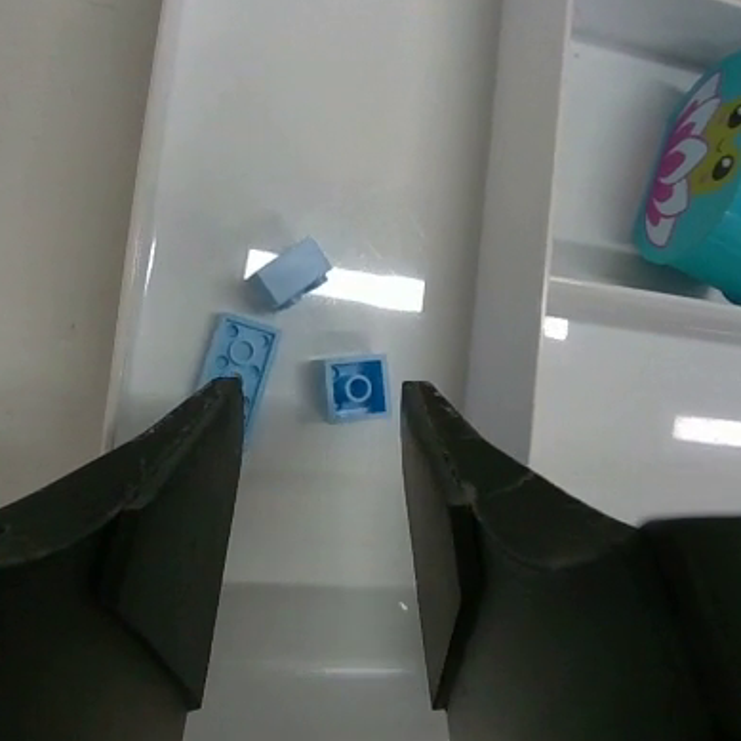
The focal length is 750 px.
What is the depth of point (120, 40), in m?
0.186
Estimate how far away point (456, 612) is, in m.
0.076
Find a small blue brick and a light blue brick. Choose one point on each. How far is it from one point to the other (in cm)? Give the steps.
Small blue brick: at (300, 271), depth ≈ 17.6 cm
Light blue brick: at (244, 343), depth ≈ 18.5 cm
Offset across the image ≈ 2.3 cm
Depth offset = 18.5 − 17.6 = 0.9 cm
Total distance = √(offset across the image² + depth offset²) = √(2.3² + 0.9²) = 2.5 cm
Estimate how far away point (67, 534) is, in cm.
7.4
